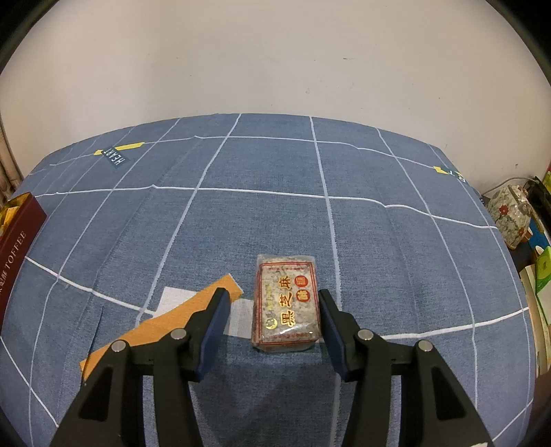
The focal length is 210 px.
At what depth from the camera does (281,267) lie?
0.377ft

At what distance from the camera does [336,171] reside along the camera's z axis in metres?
0.219

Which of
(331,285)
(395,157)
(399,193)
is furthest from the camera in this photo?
(395,157)

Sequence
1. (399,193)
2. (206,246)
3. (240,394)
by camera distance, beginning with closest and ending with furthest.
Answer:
(240,394)
(206,246)
(399,193)

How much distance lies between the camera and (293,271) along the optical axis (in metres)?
0.113

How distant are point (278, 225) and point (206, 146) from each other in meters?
0.174

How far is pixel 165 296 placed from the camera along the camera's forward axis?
124mm

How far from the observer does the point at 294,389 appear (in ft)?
0.298

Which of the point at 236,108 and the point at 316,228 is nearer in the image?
the point at 316,228

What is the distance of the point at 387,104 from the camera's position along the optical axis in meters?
0.289

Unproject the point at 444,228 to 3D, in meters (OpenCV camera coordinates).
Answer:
(0.182, -0.009, 0.167)

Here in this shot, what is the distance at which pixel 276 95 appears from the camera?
0.314 metres

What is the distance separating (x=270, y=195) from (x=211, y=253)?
78 millimetres

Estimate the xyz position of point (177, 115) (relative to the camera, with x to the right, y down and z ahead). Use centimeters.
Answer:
(-19.1, -24.9, 35.0)

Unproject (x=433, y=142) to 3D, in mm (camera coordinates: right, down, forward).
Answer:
(343, -201, 314)

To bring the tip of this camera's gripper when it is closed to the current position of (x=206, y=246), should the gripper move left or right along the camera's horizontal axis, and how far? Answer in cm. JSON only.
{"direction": "left", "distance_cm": 4.9}

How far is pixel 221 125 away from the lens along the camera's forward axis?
30.6 centimetres

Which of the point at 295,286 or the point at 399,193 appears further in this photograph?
the point at 399,193

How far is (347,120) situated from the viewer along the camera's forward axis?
0.330 m

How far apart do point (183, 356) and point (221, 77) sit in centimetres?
40.6

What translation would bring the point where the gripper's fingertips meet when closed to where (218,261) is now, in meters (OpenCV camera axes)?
(-0.038, -0.020, 0.014)

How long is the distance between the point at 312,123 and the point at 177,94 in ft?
0.876

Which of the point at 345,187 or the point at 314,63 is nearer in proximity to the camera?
the point at 345,187

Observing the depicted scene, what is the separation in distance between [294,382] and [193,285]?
0.088 meters

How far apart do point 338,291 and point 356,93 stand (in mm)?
349

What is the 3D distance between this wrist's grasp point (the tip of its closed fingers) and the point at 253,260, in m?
0.029

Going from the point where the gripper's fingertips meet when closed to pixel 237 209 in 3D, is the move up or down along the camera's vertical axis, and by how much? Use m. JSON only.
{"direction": "up", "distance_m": 0.060}
